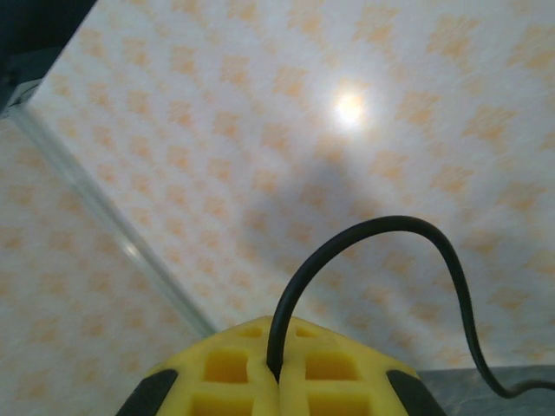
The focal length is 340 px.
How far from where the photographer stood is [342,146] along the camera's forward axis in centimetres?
53.8

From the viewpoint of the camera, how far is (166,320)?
0.871 metres

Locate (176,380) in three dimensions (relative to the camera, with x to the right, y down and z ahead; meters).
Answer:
(-0.019, 0.032, 0.061)

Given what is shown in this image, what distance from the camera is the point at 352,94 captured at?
0.492 metres

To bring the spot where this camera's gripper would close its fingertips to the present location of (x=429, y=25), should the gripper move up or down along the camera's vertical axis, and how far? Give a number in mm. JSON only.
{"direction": "up", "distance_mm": 258}

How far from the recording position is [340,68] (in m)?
0.480

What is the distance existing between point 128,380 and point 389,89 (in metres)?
0.795

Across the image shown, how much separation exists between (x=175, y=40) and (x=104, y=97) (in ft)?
0.721

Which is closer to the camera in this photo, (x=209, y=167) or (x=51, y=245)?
(x=209, y=167)

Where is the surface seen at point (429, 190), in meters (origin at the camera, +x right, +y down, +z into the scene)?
(0.230, -0.023, 0.523)

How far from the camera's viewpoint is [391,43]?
0.442 meters

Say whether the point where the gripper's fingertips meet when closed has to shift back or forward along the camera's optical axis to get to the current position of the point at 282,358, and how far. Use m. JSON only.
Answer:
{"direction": "back", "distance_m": 0.026}

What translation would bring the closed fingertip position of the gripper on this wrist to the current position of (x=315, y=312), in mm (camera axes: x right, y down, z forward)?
(77, 207, 672)

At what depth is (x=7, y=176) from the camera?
2.296ft

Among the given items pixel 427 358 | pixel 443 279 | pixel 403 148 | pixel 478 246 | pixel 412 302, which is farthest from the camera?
pixel 427 358

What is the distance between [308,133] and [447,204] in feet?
0.802

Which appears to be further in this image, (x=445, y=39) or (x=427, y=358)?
(x=427, y=358)

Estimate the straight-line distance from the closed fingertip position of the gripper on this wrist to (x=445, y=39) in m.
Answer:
0.453

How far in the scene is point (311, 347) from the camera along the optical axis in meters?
0.072

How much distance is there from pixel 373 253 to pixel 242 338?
0.579 meters

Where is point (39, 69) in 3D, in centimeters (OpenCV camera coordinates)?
(-205.1, -115.0, 284.9)

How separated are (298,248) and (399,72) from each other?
1.219ft

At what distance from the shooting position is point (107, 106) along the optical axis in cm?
67.5

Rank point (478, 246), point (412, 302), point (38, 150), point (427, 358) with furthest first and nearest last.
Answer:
1. point (38, 150)
2. point (427, 358)
3. point (412, 302)
4. point (478, 246)

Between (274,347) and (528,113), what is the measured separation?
0.495 m

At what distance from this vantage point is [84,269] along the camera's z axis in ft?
2.487
